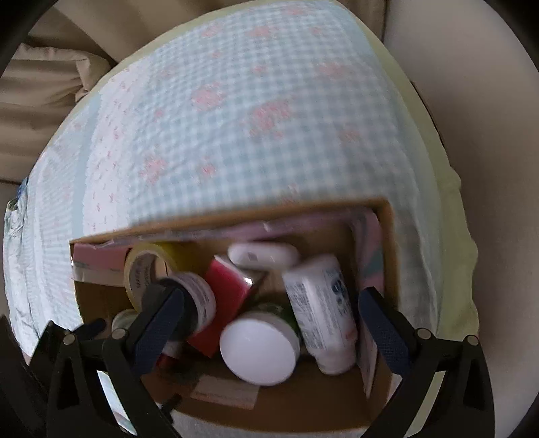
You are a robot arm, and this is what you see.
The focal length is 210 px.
**For a two-finger grasp, how wide is the white earbud case?**
around 1.0 inches

**how far is the gingham-covered bed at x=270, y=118 from the white bottle at x=320, y=310 in real life**
around 7.9 inches

**Estimate depth: the white bottle.**
around 5.7 inches

**Give me the range from the camera to the white earbud case.**
around 6.6 inches

